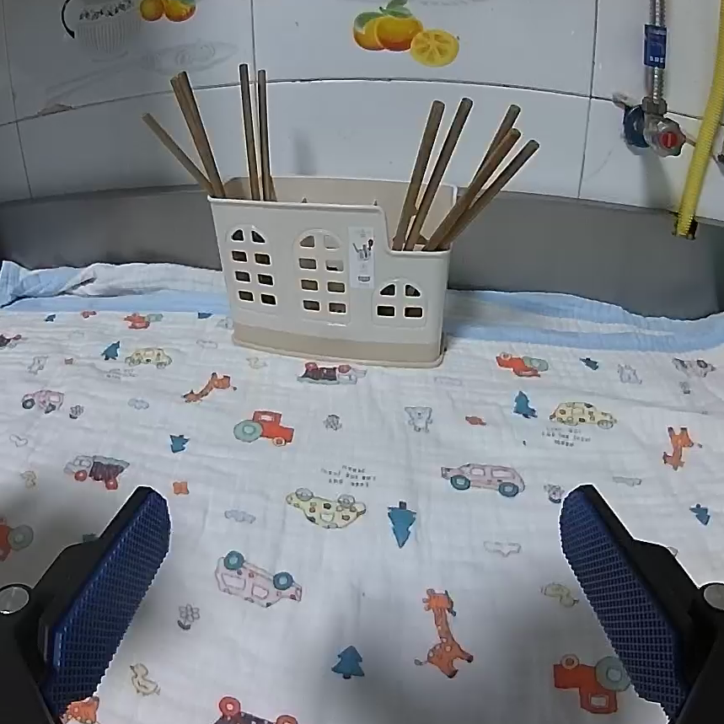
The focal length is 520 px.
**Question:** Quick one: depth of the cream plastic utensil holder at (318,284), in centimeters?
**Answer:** 41.4cm

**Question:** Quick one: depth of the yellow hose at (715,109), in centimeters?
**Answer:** 38.2cm

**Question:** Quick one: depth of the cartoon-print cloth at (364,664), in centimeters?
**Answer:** 23.3cm

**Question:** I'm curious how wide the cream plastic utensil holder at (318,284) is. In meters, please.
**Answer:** 0.189m

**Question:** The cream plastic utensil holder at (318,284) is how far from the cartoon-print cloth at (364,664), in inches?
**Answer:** 11.2in

